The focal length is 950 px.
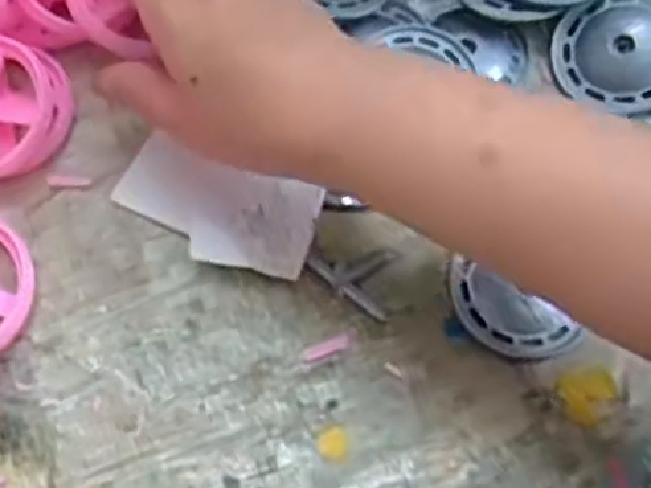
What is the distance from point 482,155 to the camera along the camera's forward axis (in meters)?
0.294

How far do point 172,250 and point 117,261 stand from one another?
0.94 inches

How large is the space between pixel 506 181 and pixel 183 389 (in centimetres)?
15.7

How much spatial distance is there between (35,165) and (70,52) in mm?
59

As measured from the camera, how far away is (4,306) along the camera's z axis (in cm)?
37.2

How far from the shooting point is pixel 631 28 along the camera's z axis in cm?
42.5

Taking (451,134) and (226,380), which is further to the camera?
(226,380)

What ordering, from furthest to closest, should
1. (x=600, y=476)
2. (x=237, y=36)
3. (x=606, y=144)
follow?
(x=600, y=476), (x=237, y=36), (x=606, y=144)

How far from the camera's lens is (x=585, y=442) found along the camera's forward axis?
377 millimetres

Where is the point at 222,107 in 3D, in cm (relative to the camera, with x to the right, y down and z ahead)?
(-3.6, -4.8, 33.1)

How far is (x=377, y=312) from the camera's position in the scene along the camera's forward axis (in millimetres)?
391

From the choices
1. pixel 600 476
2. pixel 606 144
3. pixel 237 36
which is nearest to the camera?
pixel 606 144

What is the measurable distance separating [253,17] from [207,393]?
5.79 inches

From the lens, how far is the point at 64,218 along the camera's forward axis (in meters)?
0.399

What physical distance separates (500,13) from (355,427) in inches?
7.65

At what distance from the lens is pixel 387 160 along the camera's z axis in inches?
12.17

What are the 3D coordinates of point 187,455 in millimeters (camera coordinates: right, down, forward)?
(-53, 81, 366)

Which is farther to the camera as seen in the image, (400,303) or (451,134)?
(400,303)

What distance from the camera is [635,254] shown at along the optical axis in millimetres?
283

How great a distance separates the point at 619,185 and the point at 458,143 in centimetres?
4.7

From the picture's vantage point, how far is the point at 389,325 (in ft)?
1.278

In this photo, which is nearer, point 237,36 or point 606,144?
point 606,144

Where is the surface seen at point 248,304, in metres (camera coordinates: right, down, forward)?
(-0.032, 0.025, 0.390)
